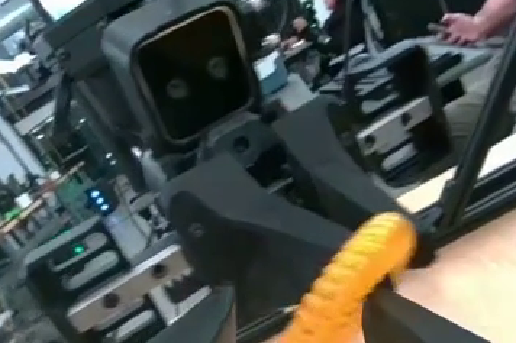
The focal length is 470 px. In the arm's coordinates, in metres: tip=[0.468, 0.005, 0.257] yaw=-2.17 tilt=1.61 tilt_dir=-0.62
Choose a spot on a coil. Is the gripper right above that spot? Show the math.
Coil: at (341, 303)
Going straight down, the gripper lands: below the image
Gap right in the image ≈ 0.010 m
Gap up in the image ≈ -0.009 m (measured parallel to the ground, though from here the point appears above the landing spot)
Image right, in the arm's axes = (cos(yaw), sin(yaw)) = (cos(-2.17), sin(-2.17)) = (-0.564, -0.826)
Image up, in the arm's axes = (-sin(yaw), cos(yaw)) = (0.826, -0.564)
Move = gap right × image right + gap up × image up = 0.010 × (-0.564, -0.826) + (-0.009) × (0.826, -0.564) = (-0.013, -0.003) m
Target = tip + move = (0.468, 0.005) + (-0.013, -0.003) = (0.455, 0.002) m
Length of the move = √((-0.013)² + (-0.003)²) = 0.013 m
Lined up (within 0.02 m)? 0.013 < 0.02, so yes
